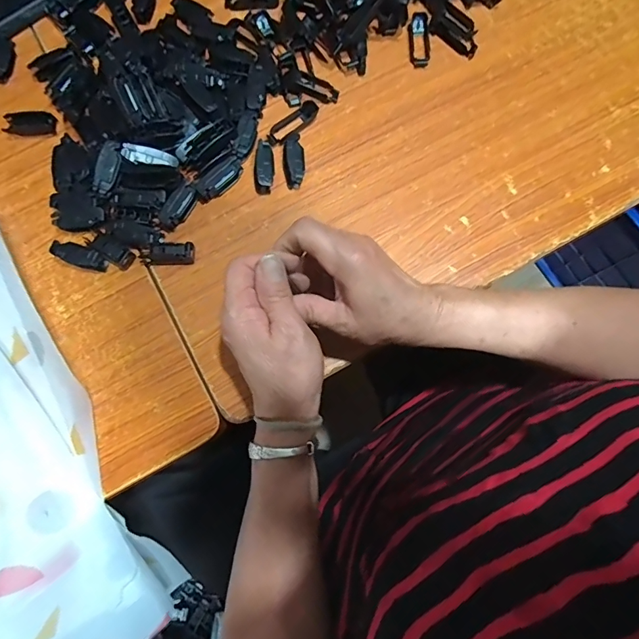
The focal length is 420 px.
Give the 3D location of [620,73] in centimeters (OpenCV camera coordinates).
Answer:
(30.1, -24.5, 41.4)

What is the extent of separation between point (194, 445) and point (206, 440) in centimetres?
1.1

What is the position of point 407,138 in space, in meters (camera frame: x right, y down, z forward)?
(0.087, -0.178, 0.408)

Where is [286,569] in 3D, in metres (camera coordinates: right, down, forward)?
(-0.022, 0.167, 0.277)

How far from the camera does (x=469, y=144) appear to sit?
15.88 inches

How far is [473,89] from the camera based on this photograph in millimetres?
418

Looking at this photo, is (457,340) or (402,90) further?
(402,90)

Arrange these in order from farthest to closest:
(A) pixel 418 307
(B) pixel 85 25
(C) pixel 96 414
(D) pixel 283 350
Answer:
(B) pixel 85 25 → (C) pixel 96 414 → (A) pixel 418 307 → (D) pixel 283 350

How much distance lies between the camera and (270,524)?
0.909ft

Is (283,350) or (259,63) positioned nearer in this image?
(283,350)

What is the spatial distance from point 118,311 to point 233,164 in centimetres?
17.2

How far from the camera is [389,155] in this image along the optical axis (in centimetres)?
40.5

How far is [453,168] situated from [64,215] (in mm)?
370

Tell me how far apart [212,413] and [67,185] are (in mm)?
254

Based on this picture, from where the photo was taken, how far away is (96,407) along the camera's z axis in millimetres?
361

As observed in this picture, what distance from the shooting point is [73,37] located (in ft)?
1.37

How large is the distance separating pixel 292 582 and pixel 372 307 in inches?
7.58

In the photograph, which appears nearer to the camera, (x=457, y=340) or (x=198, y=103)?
(x=457, y=340)

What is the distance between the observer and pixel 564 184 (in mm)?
392

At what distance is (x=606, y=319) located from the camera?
30.0 cm

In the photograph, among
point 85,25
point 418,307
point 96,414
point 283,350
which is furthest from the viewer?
point 85,25

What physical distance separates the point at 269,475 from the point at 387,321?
133 millimetres

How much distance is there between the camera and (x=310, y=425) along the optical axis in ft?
0.94
